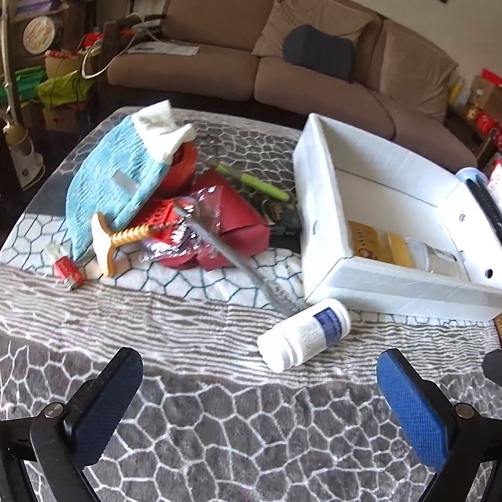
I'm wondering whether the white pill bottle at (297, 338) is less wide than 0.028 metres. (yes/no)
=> no
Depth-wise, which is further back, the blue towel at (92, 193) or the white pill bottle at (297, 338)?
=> the blue towel
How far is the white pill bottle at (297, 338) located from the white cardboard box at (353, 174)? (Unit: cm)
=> 39.9 centimetres
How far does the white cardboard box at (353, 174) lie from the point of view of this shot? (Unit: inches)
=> 20.5 inches
